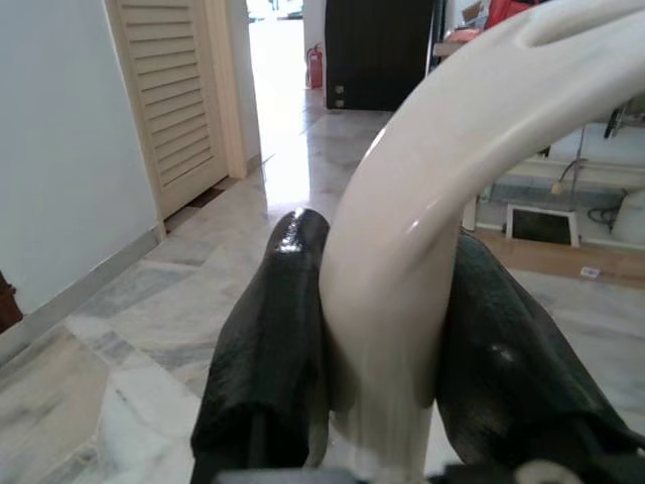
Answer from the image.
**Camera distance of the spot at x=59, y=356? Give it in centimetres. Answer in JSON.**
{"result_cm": 105.7}

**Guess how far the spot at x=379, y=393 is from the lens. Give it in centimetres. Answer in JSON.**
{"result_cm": 6.6}

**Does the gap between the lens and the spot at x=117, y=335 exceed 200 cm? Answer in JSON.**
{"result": false}

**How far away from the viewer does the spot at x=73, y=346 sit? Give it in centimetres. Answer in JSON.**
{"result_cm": 108.9}

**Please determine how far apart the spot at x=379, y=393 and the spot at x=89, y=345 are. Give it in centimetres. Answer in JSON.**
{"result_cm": 123.9}

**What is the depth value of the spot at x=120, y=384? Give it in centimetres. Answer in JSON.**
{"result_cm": 97.9}

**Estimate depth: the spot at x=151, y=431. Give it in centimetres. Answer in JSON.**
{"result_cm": 87.7}

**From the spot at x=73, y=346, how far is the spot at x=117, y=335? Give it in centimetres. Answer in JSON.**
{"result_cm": 11.0}

